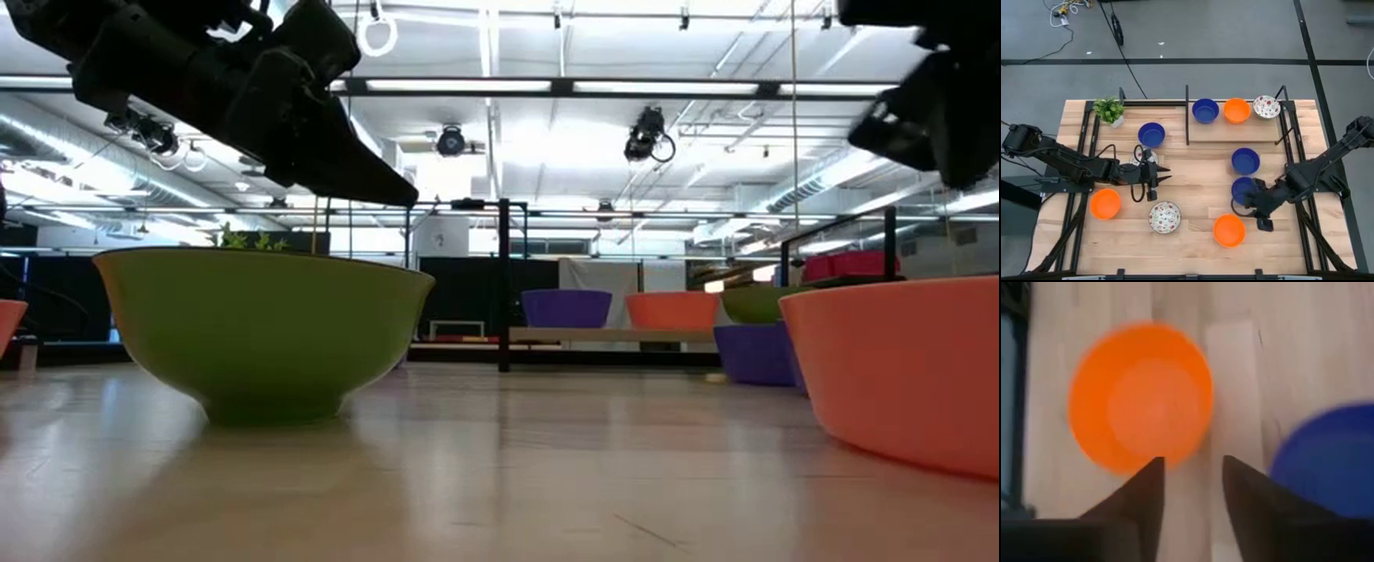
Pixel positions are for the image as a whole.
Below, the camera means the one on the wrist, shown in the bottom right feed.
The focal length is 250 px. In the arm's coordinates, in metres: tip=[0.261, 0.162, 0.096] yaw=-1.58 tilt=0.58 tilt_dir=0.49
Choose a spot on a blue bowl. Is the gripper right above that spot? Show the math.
Blue bowl: at (1356, 457)
Spot straight below the gripper: (1221, 463)
Gap right in the image ≈ 0.096 m
Gap up in the image ≈ 0.005 m
Image right, in the arm's axes = (cos(yaw), sin(yaw)) = (cos(-1.58), sin(-1.58)) = (-0.009, -1.000)
Image up, in the arm's axes = (-sin(yaw), cos(yaw)) = (1.000, -0.009)
Move = gap right × image right + gap up × image up = 0.096 × (-0.009, -1.000) + 0.005 × (1.000, -0.009) = (0.004, -0.096) m
Target = tip + move = (0.261, 0.162) + (0.004, -0.096) = (0.265, 0.066) m
Distance to move = √(0.004² + (-0.096)²) = 0.096 m
Lined up (within 0.02 m)? 0.096 ≥ 0.02, so no
